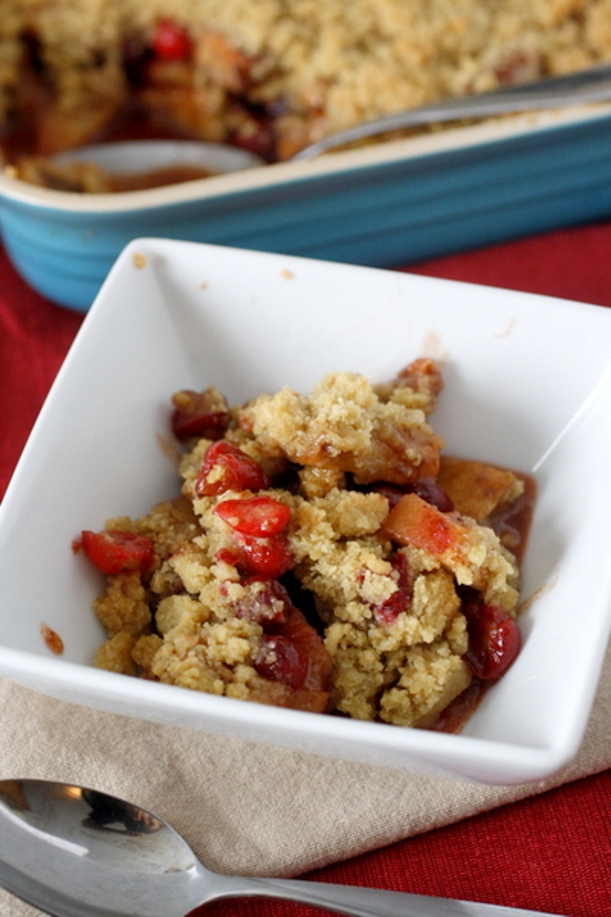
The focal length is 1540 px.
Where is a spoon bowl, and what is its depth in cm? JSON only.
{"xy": [161, 156], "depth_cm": 51.9}
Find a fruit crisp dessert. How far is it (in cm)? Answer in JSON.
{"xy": [323, 555], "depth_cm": 32.9}
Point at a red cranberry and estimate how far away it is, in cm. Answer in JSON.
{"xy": [491, 639], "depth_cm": 32.9}
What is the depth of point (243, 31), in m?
0.502
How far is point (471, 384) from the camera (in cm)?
37.6
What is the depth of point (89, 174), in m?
0.501
